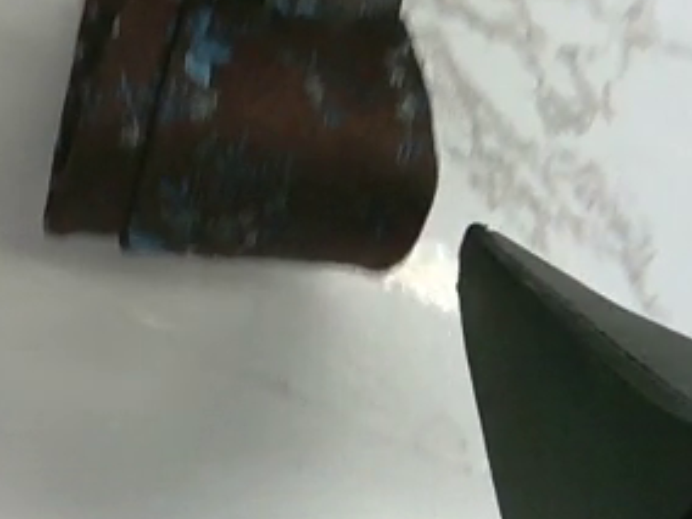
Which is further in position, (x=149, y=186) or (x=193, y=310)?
(x=193, y=310)

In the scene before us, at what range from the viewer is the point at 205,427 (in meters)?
0.189

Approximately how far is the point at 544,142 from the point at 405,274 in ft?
0.143

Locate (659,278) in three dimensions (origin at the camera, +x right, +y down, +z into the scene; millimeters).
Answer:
(67, 3, 221)

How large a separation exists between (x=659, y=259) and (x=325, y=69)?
99 millimetres

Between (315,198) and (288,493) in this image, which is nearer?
(315,198)

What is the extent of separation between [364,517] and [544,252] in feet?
0.219

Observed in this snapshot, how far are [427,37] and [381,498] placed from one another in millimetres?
96

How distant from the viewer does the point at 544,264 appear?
0.135 metres

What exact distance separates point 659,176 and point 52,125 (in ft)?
0.436

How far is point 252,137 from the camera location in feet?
0.499

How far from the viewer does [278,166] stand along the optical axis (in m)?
0.154

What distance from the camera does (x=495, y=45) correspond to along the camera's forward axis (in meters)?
0.213

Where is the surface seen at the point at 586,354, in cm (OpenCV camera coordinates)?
(2.5, 1.0, 10.7)

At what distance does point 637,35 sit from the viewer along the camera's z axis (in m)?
0.223

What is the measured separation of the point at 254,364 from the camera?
0.193 meters

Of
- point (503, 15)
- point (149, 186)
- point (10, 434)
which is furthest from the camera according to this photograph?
point (503, 15)

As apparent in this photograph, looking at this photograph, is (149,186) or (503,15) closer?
(149,186)

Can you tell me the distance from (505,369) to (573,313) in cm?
2.2

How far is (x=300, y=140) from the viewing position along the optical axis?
0.154m

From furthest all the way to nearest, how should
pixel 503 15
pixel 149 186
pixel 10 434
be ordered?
pixel 503 15
pixel 10 434
pixel 149 186

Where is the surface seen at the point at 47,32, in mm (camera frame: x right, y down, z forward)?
(-60, -45, 183)

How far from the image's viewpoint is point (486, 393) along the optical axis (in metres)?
0.145
